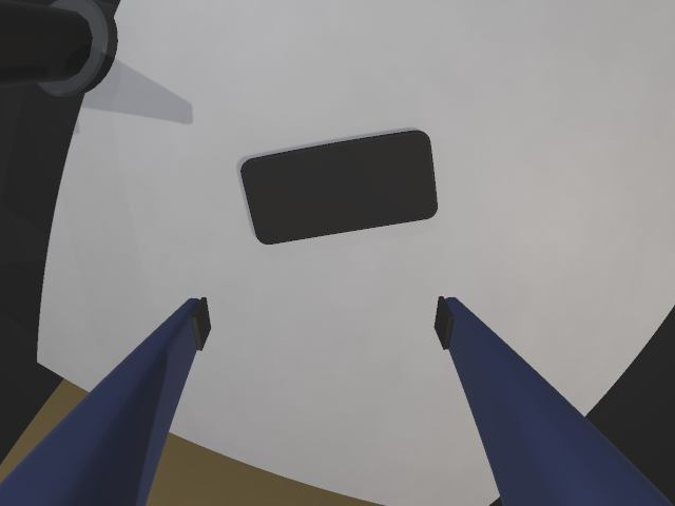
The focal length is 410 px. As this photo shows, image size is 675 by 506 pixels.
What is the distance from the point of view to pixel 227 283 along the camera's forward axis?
36.6 centimetres

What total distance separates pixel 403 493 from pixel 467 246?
36.2 centimetres

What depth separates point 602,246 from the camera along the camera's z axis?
35.3 cm

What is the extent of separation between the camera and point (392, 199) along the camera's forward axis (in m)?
0.33

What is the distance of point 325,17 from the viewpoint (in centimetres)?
28.0

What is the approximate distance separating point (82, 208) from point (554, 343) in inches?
19.59

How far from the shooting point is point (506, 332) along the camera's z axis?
389 mm

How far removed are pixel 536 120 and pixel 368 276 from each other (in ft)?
0.66

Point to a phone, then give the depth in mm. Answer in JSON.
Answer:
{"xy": [341, 187], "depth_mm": 325}

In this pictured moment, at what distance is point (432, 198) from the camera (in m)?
0.33

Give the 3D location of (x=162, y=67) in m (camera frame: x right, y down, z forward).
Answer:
(-0.142, -0.151, 0.292)

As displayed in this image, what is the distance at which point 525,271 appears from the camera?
1.190 feet

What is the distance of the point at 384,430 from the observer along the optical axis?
439 mm

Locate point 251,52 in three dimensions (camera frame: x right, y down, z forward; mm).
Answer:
(-66, -156, 290)

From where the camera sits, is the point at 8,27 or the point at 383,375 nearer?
the point at 8,27

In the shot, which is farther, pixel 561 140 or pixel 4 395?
pixel 4 395

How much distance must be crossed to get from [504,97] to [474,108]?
29 mm

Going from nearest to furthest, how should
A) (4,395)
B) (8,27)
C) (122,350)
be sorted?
1. (8,27)
2. (122,350)
3. (4,395)
